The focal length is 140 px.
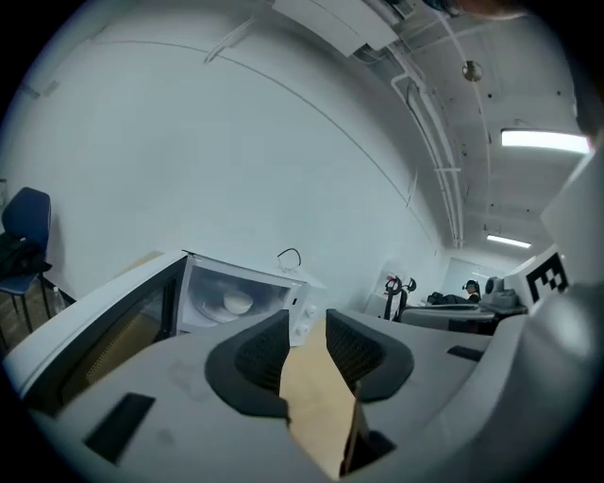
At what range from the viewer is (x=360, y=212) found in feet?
4.065

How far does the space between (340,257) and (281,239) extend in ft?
1.840

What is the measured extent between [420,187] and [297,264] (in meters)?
2.246

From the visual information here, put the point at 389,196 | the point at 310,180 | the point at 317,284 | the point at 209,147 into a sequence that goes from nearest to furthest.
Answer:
the point at 317,284
the point at 209,147
the point at 310,180
the point at 389,196

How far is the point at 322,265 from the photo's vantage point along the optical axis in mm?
1135

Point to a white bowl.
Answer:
(236,303)

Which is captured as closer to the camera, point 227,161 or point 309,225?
point 227,161

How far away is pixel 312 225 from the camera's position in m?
1.032

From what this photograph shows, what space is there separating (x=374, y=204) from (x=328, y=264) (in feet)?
2.514

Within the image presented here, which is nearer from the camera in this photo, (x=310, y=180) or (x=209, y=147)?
(x=209, y=147)

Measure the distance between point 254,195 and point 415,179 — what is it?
2.209 metres

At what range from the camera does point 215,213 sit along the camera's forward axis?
2.328 ft

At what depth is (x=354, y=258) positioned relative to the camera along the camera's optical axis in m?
1.299

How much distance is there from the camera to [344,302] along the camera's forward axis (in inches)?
53.02

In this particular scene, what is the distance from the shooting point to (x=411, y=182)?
1.634 m

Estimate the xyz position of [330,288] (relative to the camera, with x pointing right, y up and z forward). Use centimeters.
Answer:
(24.2, -42.3, 122.2)

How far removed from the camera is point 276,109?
738 millimetres

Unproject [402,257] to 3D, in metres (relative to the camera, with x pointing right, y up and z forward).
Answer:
(1.405, -0.231, 1.785)
